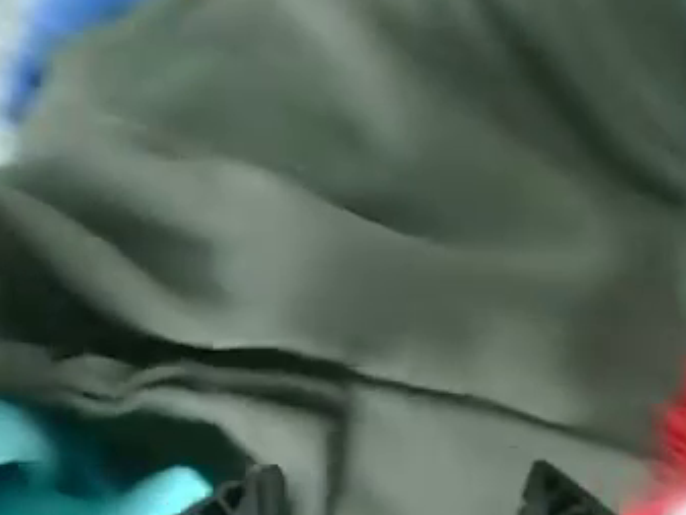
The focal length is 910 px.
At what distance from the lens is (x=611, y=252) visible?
0.160 metres

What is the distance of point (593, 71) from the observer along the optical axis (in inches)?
6.60

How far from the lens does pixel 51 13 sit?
272 millimetres

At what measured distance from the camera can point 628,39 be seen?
0.169 metres

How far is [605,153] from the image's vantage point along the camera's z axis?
0.548ft

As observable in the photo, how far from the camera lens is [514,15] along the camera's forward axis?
167 millimetres

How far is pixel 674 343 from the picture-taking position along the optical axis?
0.168 meters
